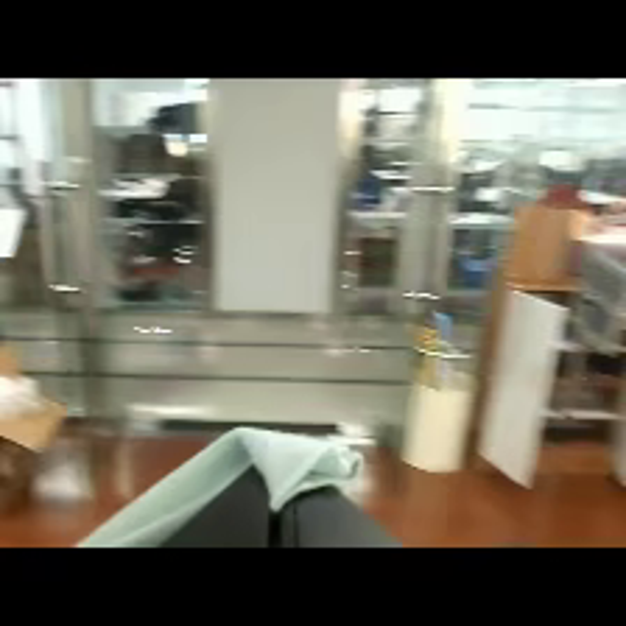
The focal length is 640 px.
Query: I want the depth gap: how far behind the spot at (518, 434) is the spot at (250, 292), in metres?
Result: 0.44 metres
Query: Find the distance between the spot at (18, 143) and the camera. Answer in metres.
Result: 1.62 metres
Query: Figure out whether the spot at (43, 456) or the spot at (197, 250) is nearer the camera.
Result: the spot at (43, 456)
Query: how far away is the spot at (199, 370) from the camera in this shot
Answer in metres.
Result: 1.94 metres
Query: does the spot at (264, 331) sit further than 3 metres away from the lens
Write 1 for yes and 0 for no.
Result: 0
